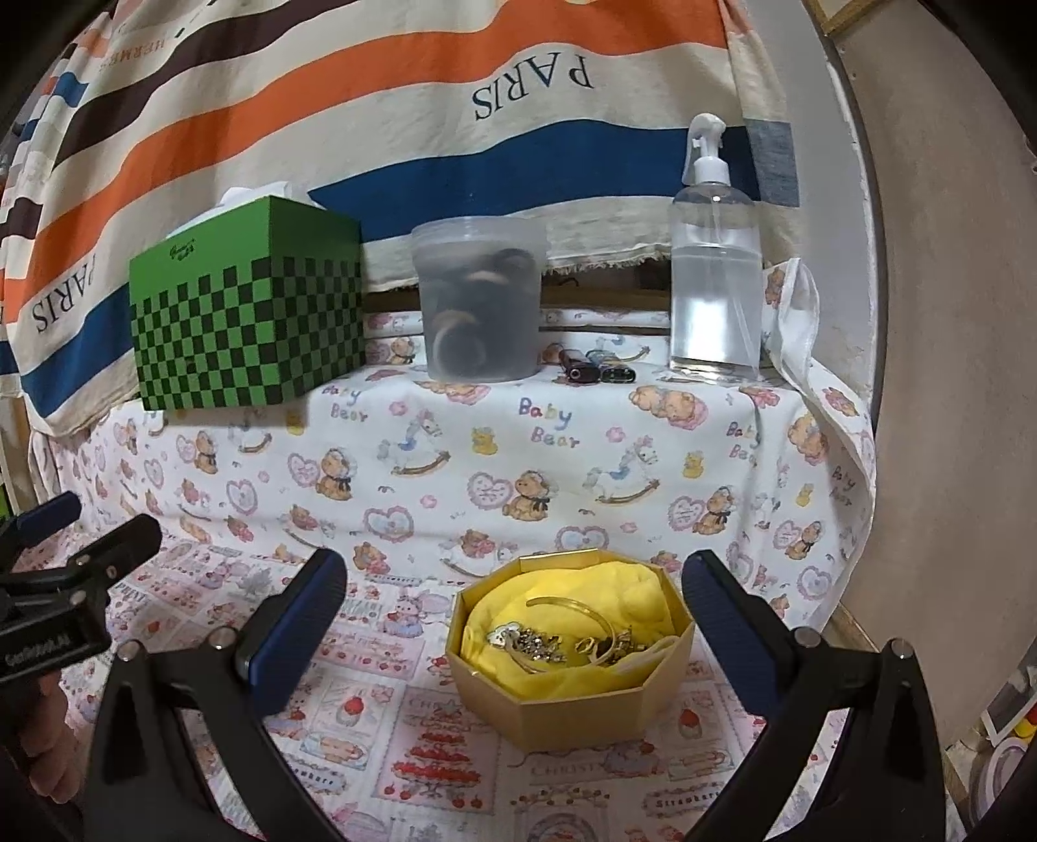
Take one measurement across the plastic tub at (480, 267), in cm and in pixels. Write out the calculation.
Actual span: about 7.7 cm
Opposite edges: (420, 299), (539, 299)
Span in the image = 539 - 420 = 119 px
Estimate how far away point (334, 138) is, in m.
0.245
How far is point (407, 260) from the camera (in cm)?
30.0
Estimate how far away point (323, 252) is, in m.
0.242
